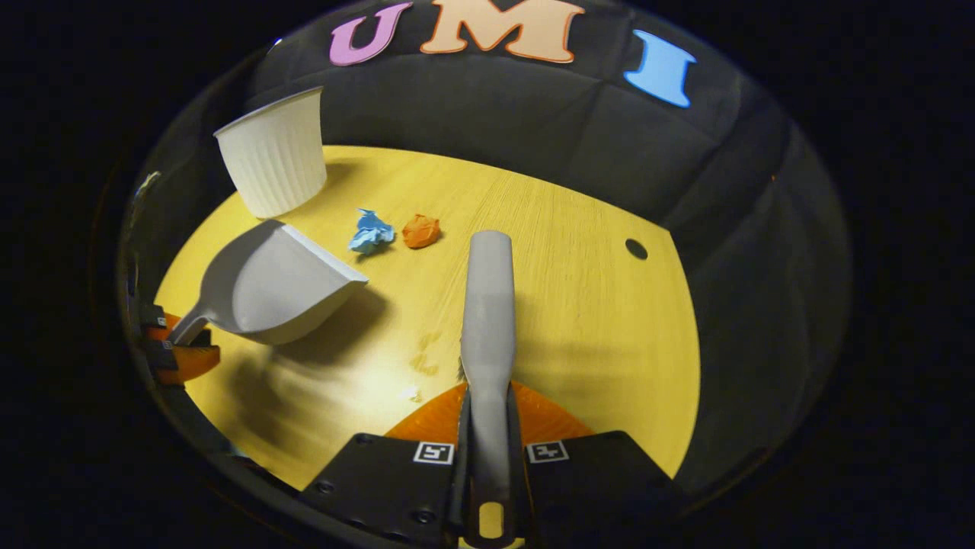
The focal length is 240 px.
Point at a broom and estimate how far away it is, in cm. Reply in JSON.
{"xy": [487, 305], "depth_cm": 13.9}
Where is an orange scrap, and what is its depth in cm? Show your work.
Location: (421, 230)
Edges: (401, 233), (440, 228)
Size in the image = sqrt((440 - 401)**2 + (233 - 228)**2) = 39 px
Real size ~ 6.1 cm
Distance = focal length * real size / size in the image = 240 * 6.1 / 39 = 37.5 cm
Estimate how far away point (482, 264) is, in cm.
15.7
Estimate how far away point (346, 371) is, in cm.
22.7
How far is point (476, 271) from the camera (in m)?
0.15
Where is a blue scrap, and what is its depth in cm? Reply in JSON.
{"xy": [370, 232], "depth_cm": 33.1}
